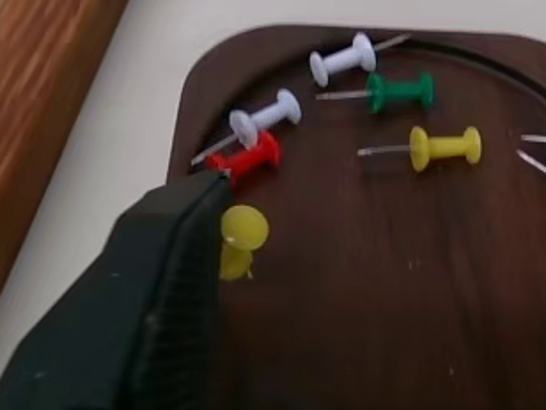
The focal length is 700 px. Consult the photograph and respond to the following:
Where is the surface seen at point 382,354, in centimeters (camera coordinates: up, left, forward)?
(-2.4, -1.8, 11.6)

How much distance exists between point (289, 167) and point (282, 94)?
0.01 m

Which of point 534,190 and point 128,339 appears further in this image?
point 534,190

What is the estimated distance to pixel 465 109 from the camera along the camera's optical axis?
141 mm

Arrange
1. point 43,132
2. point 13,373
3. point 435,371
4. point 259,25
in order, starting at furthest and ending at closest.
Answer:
1. point 259,25
2. point 43,132
3. point 435,371
4. point 13,373

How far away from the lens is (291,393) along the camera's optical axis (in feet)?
0.37

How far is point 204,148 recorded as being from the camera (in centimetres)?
13.4

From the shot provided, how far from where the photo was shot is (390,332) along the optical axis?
11.7 cm

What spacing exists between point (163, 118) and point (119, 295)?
81mm

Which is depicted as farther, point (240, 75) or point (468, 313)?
point (240, 75)

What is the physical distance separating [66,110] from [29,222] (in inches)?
0.94

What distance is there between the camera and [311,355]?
11.5cm

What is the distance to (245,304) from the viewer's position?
0.12 metres

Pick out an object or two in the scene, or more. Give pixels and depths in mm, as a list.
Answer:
- dark brown tray (387, 394): 112 mm

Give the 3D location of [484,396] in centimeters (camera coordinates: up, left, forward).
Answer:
(-3.1, -3.4, 11.3)

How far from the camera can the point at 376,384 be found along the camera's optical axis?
0.11 meters

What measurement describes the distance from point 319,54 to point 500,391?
0.08 m

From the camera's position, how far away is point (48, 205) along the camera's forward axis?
13.7cm
